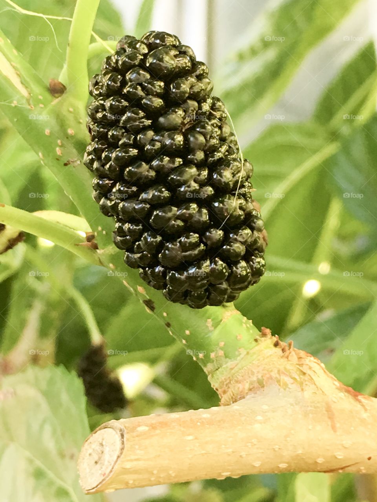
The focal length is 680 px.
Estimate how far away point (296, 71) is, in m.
0.08
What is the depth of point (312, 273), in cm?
8.1
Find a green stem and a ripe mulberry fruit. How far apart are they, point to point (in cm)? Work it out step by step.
Green stem: pixel (86, 315), depth ≈ 7.9 cm
Ripe mulberry fruit: pixel (172, 173), depth ≈ 6.3 cm
Difference across the image ≈ 1.8 cm
Depth difference = 7.9 - 6.3 = 1.6 cm
Distance = sqrt(difference across the image^2 + depth difference^2) = sqrt(1.8^2 + 1.6^2) = 2.4 cm
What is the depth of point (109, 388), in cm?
7.8
